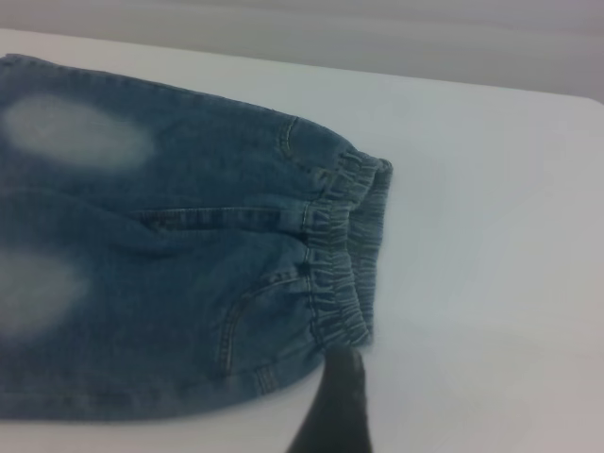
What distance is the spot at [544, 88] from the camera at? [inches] Looks like 31.5 in.
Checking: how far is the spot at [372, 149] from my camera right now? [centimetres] Close to 65.8 cm.
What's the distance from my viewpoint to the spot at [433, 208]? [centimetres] About 59.8 cm from the camera.
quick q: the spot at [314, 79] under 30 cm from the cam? No.
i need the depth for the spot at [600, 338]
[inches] Roughly 19.7 in from the viewpoint.
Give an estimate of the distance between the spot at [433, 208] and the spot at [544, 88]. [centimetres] About 33.2 cm, straight-line.
